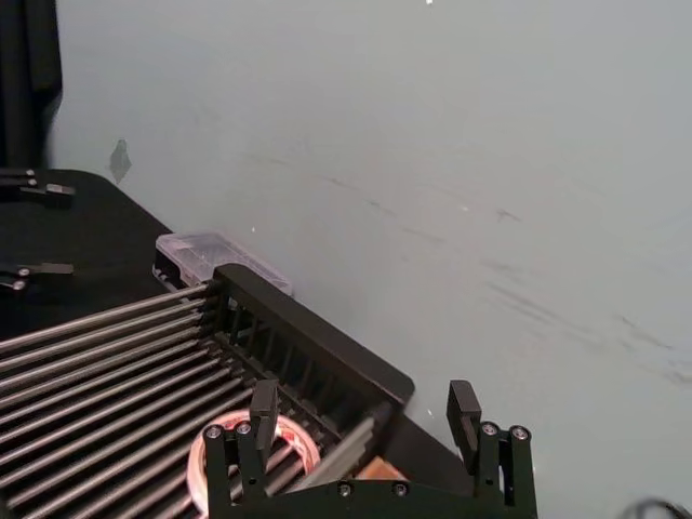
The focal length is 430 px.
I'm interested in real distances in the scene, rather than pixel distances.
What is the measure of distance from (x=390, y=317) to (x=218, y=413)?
18.1 centimetres

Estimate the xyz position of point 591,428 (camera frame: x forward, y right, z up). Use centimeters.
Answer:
(32.3, 18.6, -12.5)

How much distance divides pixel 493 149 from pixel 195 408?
31.5 centimetres

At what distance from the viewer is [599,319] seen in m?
0.31

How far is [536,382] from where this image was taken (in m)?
0.34

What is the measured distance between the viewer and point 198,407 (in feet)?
1.13

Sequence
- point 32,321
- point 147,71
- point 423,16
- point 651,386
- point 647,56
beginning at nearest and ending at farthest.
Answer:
point 647,56
point 651,386
point 423,16
point 32,321
point 147,71

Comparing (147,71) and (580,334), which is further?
(147,71)

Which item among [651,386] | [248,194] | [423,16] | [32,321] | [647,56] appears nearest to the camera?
[647,56]

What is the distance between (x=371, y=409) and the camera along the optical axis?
1.001 feet

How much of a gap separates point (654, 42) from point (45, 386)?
1.531 feet

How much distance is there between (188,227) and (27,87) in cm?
55.2

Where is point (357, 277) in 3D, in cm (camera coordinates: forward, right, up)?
(44.4, 0.9, -1.2)

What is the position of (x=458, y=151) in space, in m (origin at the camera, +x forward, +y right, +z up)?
(0.354, 0.092, 0.095)

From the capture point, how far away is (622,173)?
0.935 feet

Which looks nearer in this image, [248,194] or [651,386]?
[651,386]

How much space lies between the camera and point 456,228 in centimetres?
36.6

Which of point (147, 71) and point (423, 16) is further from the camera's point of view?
point (147, 71)

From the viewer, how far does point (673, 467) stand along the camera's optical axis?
0.966ft

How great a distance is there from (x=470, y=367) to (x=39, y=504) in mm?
323

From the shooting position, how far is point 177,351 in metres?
0.39

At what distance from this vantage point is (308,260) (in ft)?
1.59

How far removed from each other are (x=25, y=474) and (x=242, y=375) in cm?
16.5
